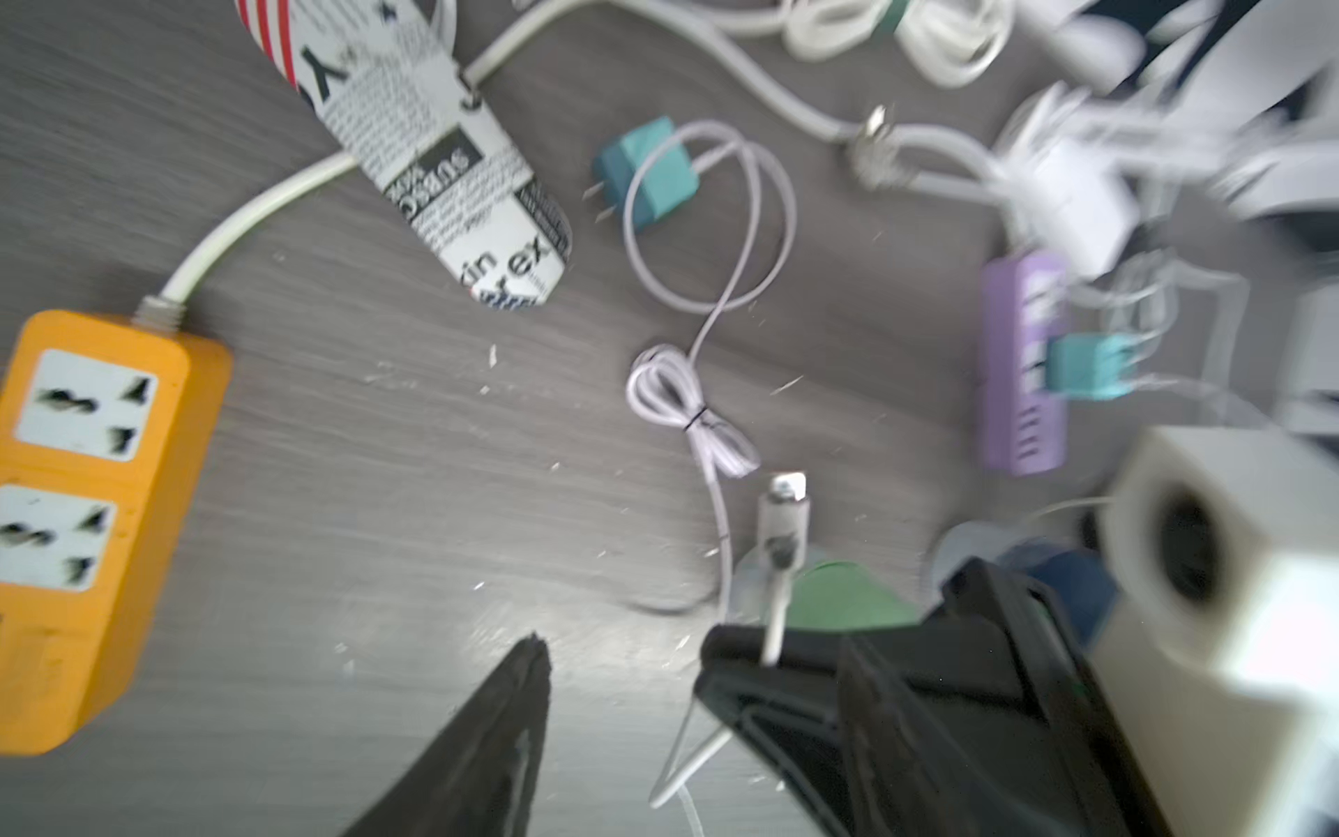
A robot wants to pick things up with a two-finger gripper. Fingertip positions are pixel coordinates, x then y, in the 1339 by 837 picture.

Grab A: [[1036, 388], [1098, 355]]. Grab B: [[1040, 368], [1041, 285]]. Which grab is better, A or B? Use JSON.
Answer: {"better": "A", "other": "slips"}

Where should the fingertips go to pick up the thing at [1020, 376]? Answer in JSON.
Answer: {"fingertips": [[1062, 326], [1064, 407]]}

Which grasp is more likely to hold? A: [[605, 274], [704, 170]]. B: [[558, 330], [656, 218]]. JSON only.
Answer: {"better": "A", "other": "finger_hits_object"}

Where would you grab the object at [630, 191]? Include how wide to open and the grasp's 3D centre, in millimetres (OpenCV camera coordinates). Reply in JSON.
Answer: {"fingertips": [[599, 233], [706, 195]], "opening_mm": 69, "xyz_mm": [-15, -100, 264]}

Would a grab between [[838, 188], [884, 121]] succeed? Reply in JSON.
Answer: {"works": true}

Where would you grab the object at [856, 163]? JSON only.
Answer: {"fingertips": [[835, 202], [883, 103]]}

